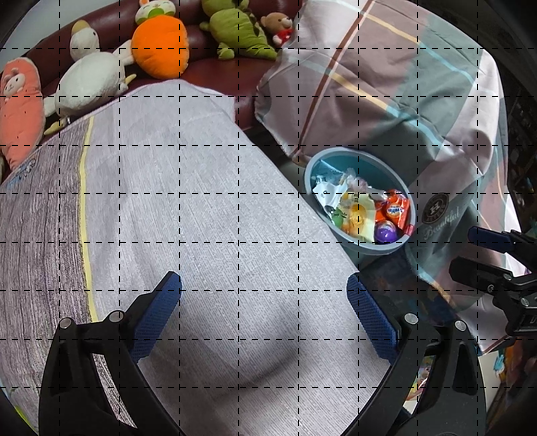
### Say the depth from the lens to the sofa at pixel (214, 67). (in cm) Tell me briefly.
Roughly 62.0 centimeters.

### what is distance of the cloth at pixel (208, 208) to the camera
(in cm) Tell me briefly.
Looks like 21.2 centimeters.

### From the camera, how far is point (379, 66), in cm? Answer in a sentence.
The camera is 27.1 centimeters from point (379, 66).

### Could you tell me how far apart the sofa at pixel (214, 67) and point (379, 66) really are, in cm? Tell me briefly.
Just about 60.8 centimeters.

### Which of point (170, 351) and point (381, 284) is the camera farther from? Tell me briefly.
Point (381, 284), I'd say.

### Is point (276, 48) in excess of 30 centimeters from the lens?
yes

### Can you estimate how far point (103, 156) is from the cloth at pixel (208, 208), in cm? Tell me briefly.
Best guess: 21.4 centimeters.

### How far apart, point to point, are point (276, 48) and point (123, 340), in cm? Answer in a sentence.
It comes to 113.9 centimeters.

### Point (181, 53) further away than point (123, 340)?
yes

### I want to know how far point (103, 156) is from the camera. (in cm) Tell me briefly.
About 24.3 centimeters.

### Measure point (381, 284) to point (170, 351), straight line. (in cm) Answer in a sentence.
My estimate is 58.0 centimeters.

